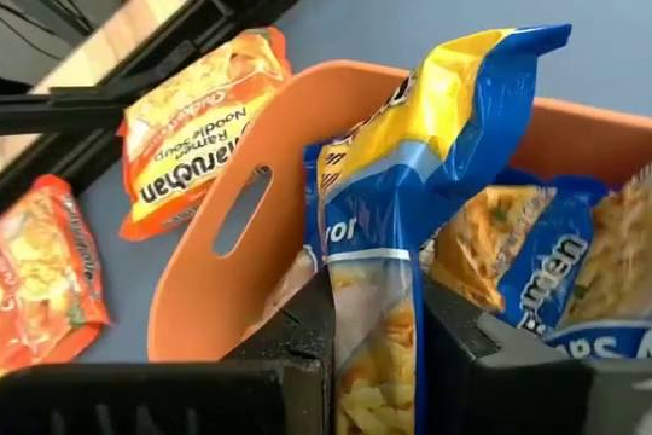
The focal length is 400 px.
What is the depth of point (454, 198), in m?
0.08
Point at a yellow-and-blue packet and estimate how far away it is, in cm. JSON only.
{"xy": [421, 181], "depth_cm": 7.7}
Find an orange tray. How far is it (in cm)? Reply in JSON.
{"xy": [215, 260], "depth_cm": 17.3}
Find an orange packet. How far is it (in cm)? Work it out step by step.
Pixel: (190, 126)
Endpoints: (131, 202), (253, 29)
Size in pixels = sqrt((253 - 131)^2 + (202 - 29)^2) = 212 px
Real size ≈ 14.1 cm
Distance from the camera = focal length * real size / size in pixels = 400 * 14.1 / 212 = 26.6 cm
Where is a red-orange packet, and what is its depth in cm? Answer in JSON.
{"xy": [22, 284], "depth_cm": 26.6}
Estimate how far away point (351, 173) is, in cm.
8.8
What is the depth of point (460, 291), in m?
0.11
